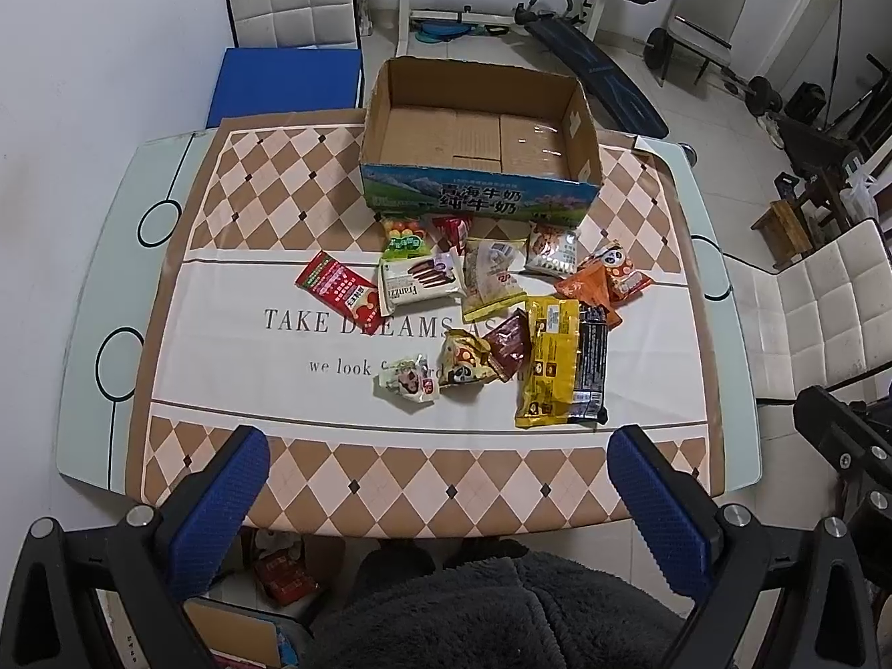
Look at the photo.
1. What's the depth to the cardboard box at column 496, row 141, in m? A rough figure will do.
0.66 meters
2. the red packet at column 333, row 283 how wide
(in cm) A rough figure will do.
6 centimeters
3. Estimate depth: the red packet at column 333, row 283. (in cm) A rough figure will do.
55 centimeters
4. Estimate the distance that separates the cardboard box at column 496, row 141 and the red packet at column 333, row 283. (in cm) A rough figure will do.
37 centimeters
